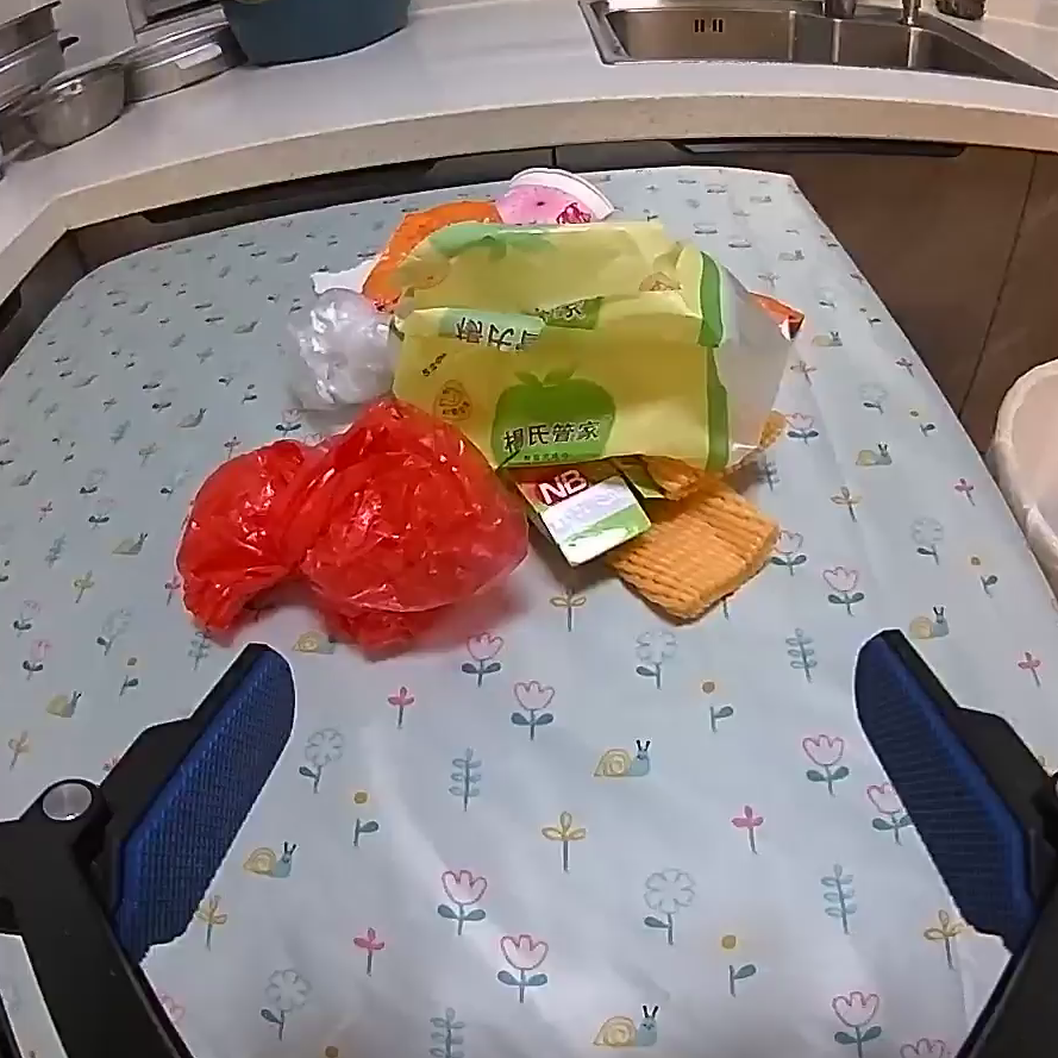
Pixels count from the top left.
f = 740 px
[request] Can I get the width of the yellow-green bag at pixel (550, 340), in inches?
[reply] 3.6 inches
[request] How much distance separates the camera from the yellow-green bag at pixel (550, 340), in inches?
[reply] 10.7 inches
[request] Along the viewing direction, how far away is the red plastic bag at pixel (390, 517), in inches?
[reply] 10.1 inches
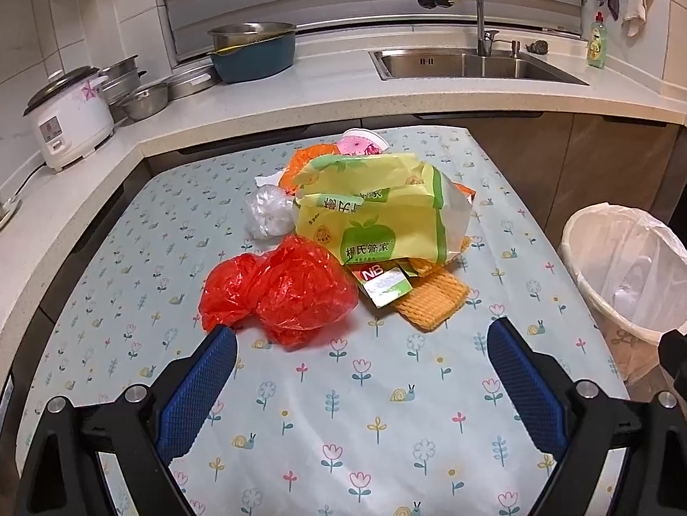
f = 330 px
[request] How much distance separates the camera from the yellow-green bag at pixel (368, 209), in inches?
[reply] 10.7 inches
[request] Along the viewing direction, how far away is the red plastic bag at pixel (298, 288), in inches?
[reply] 10.0 inches
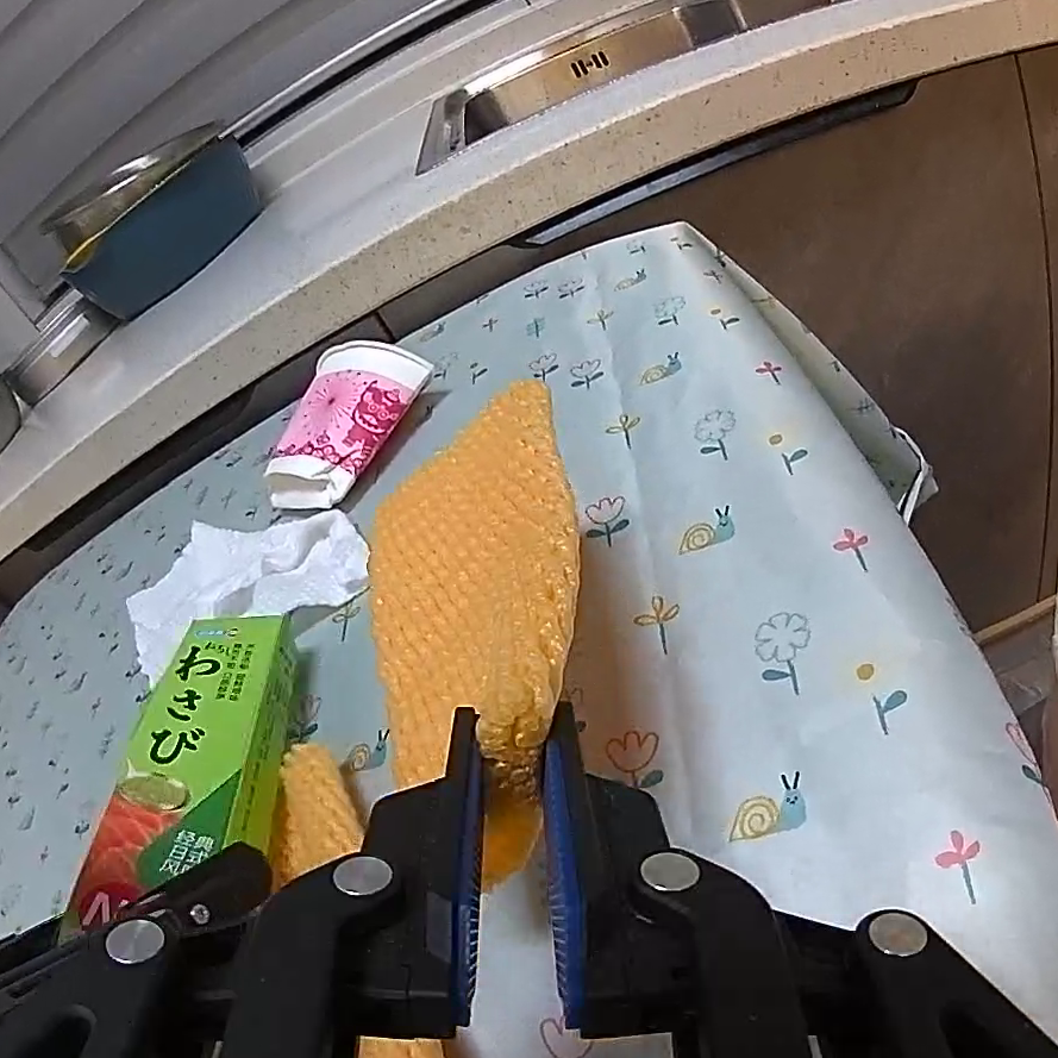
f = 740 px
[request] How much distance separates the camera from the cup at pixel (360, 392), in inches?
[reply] 14.2 inches
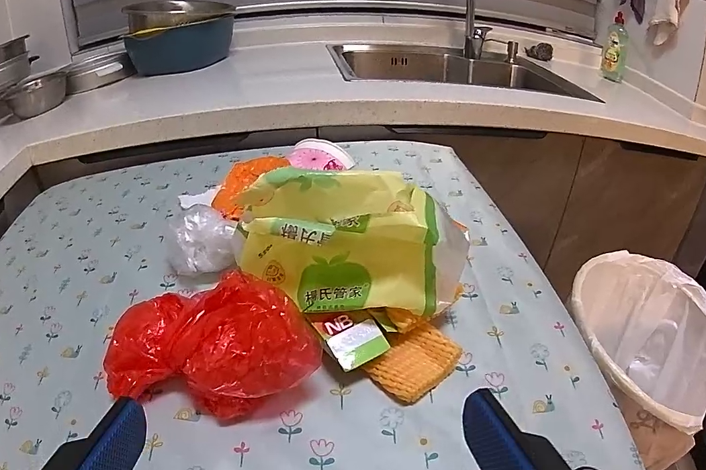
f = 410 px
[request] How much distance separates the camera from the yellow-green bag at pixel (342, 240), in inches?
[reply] 10.2 inches
